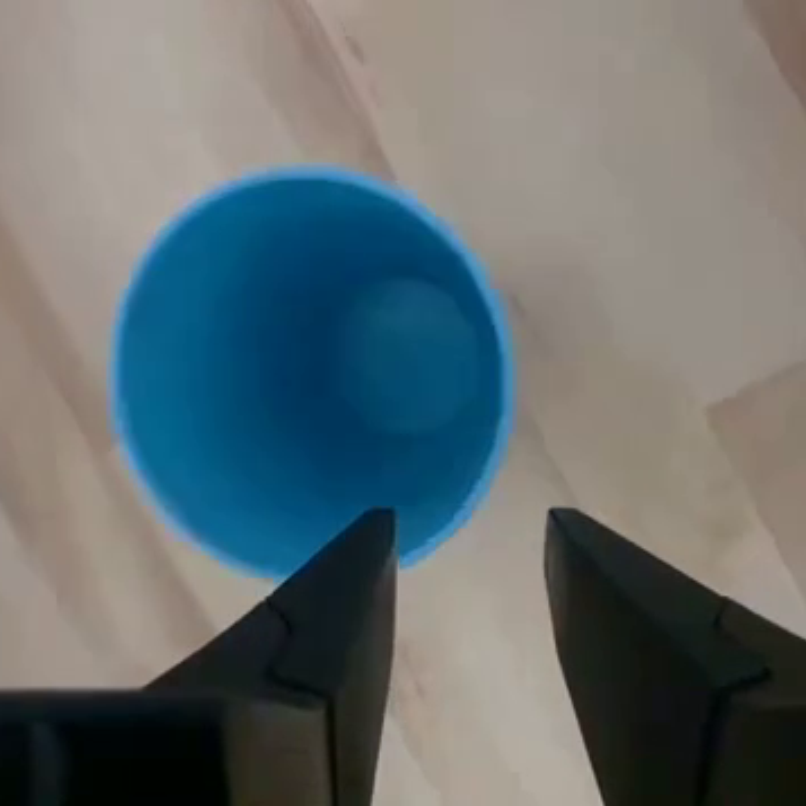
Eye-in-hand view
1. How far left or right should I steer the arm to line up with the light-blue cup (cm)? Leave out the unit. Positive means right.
-4.1
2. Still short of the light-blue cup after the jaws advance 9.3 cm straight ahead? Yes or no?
yes
